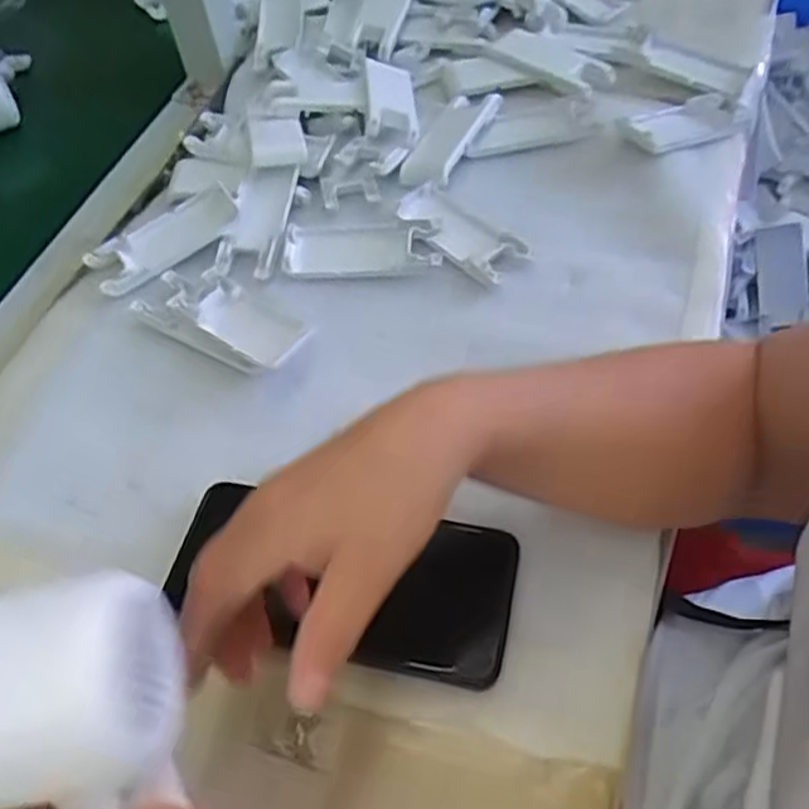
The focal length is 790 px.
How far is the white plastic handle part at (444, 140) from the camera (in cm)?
58.3
